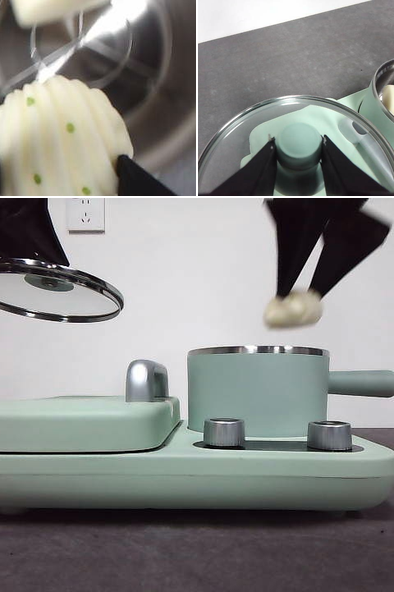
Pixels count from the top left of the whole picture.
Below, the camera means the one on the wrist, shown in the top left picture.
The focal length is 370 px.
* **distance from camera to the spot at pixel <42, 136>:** 119 millimeters.
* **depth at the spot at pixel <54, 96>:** 124 millimeters.
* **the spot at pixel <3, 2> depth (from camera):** 213 millimeters.
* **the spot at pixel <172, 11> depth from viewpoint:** 208 millimeters.
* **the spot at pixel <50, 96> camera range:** 124 millimeters.
